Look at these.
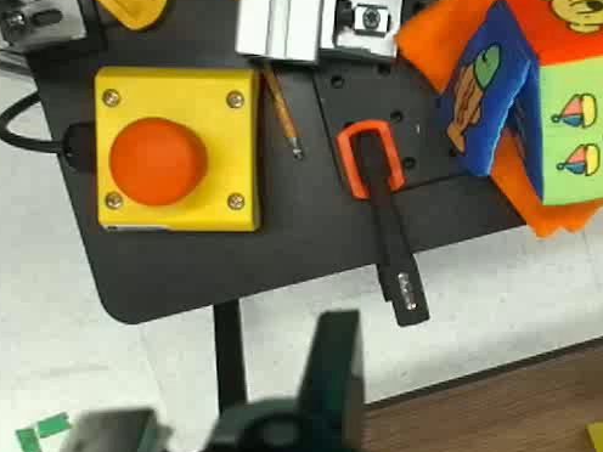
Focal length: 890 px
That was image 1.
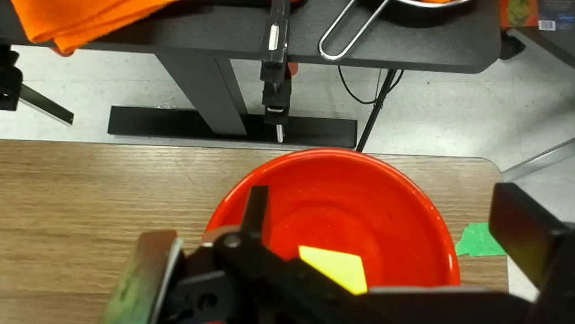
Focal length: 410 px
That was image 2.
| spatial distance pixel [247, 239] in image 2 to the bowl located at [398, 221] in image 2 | 0.188 metres. |
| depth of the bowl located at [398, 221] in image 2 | 0.284 metres. |
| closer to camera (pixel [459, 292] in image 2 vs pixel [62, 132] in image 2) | Pixel [459, 292] in image 2. |
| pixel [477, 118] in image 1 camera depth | 0.425 metres. |
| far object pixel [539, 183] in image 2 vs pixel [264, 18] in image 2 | Pixel [539, 183] in image 2. |
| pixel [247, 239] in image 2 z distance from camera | 0.120 metres. |
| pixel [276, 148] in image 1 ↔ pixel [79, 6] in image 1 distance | 0.122 metres. |
